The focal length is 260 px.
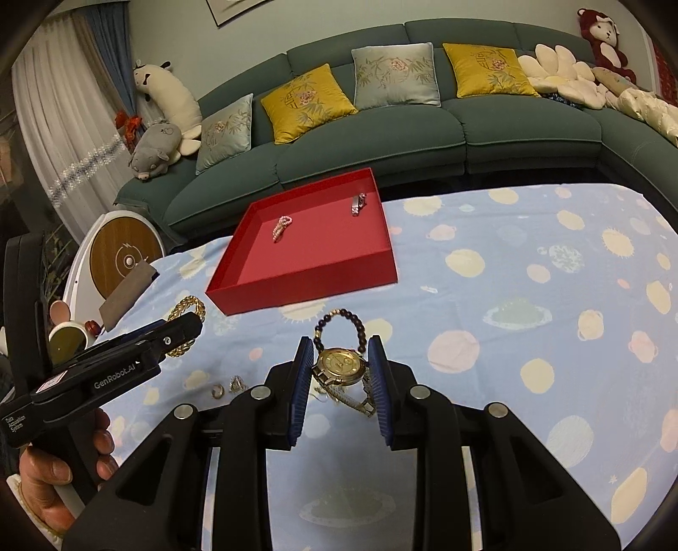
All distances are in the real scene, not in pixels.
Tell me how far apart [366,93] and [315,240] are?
3.408 feet

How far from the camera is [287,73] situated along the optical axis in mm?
1177

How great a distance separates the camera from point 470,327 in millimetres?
221

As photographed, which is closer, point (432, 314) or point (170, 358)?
point (432, 314)

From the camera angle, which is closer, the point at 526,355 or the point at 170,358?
the point at 526,355

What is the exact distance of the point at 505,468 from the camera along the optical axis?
0.042 meters

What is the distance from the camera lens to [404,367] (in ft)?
0.316

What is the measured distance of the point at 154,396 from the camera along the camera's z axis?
0.878 feet

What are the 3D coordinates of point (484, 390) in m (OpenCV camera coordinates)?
(0.119, 0.095, 0.175)

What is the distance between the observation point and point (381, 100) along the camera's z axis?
1.015 m

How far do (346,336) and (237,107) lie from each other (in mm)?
1473

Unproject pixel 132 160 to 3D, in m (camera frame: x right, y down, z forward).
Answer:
(-1.100, -0.609, 0.960)

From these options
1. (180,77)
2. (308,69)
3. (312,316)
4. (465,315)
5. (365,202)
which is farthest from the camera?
(180,77)

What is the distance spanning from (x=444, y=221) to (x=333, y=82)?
3.860 ft

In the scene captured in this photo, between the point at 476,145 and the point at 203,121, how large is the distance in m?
1.555

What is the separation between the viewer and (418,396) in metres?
0.075

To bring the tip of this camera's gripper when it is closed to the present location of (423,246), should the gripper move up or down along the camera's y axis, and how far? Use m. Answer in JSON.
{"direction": "up", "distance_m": 0.073}

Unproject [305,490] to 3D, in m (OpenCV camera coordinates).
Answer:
(-0.028, 0.176, 0.158)

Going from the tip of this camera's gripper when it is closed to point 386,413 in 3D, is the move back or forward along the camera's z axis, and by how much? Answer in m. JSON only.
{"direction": "back", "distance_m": 0.055}

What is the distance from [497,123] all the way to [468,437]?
0.986 m

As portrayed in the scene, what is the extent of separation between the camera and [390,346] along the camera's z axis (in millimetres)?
238

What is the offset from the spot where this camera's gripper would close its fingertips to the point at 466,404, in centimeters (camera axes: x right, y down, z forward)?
(10.1, 6.8, 4.4)

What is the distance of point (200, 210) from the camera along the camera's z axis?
105.6cm

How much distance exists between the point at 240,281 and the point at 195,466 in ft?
1.172

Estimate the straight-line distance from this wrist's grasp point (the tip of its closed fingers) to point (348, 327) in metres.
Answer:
0.141

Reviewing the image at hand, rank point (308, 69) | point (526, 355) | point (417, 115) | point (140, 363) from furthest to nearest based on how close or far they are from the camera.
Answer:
point (308, 69) → point (417, 115) → point (526, 355) → point (140, 363)

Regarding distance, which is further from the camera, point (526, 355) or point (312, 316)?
point (312, 316)
